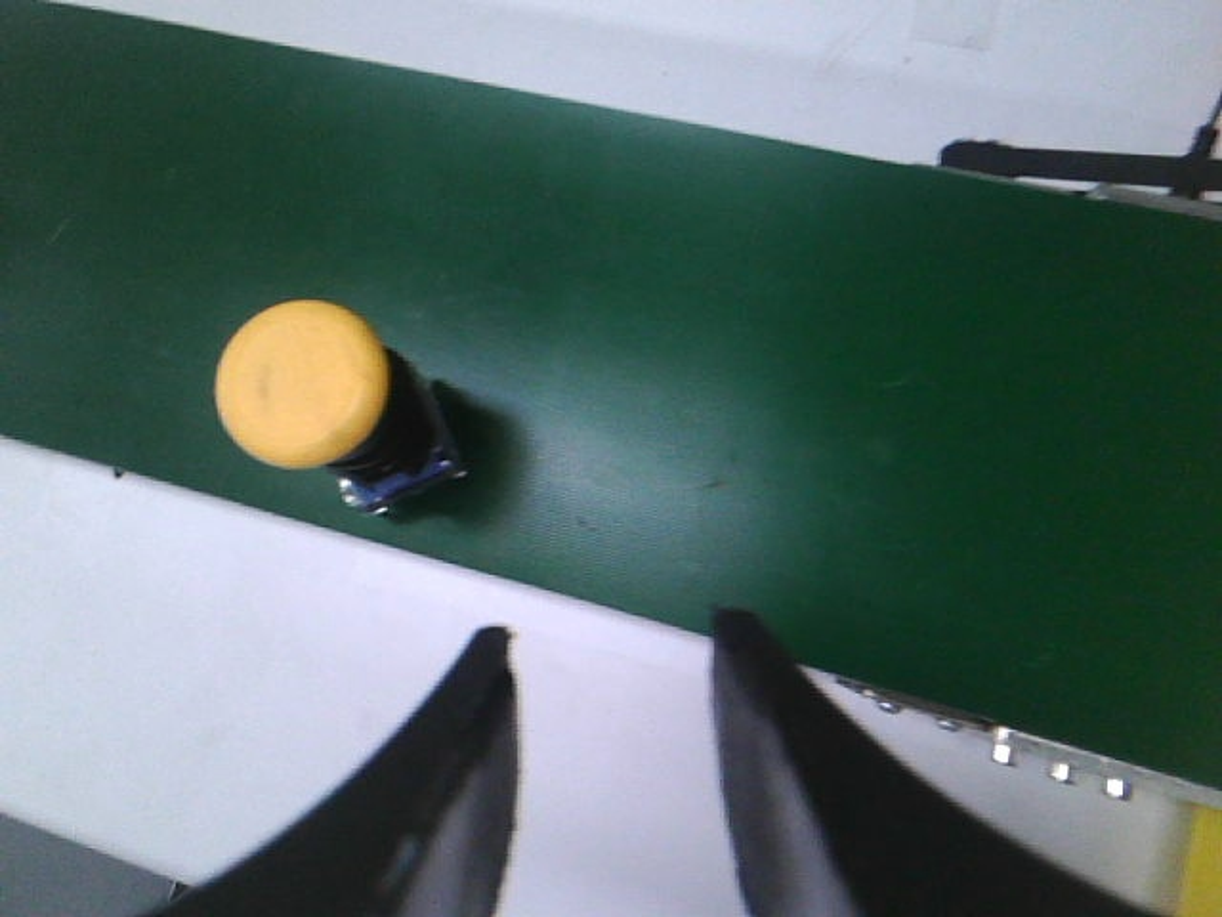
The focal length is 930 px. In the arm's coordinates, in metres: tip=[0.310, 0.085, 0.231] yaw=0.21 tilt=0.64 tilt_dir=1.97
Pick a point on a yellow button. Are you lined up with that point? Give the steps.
Yellow button: pixel (302, 371)
Spot straight below the gripper: (696, 693)
Gap right in the picture ≈ -0.075 m
Gap up in the picture ≈ 0.069 m
Picture right, in the arm's axes = (cos(yaw), sin(yaw)) = (cos(0.21), sin(0.21)) = (0.978, 0.208)
Picture up, in the arm's axes = (-sin(yaw), cos(yaw)) = (-0.208, 0.978)
Move = gap right × picture right + gap up × picture up = -0.075 × (0.978, 0.208) + 0.069 × (-0.208, 0.978) = (-0.088, 0.052) m
New position = tip + move = (0.310, 0.085) + (-0.088, 0.052) = (0.222, 0.137) m
Length of the move = √((-0.088)² + 0.052²) = 0.102 m
Lined up (within 0.02 m)? 0.102 ≥ 0.02, so no
